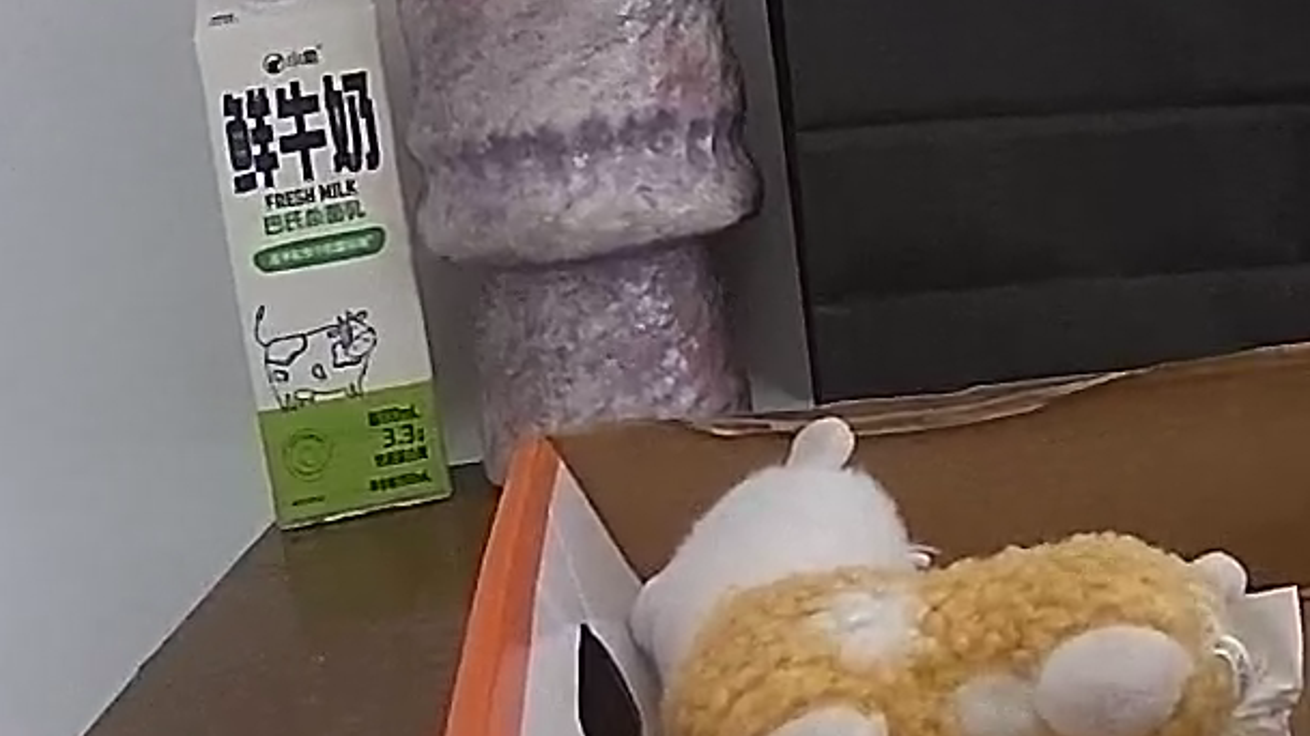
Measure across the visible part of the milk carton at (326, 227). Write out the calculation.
Actual size ≈ 6.8 cm
Edges: (230, 244), (404, 215)
Size in pixels = √((404 − 230)² + (244 − 215)²) = 176 px
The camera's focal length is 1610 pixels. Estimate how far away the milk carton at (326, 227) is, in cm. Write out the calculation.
Depth = focal length × actual size ÷ size in pixels = 1610 × 6.8 ÷ 176 = 62.2 cm
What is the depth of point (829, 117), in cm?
55.8
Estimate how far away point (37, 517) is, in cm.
72.7
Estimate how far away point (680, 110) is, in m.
0.560
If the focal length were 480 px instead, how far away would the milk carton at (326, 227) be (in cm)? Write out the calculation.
Depth = focal length × actual size ÷ size in pixels = 480 × 6.8 ÷ 176 = 18.5 cm
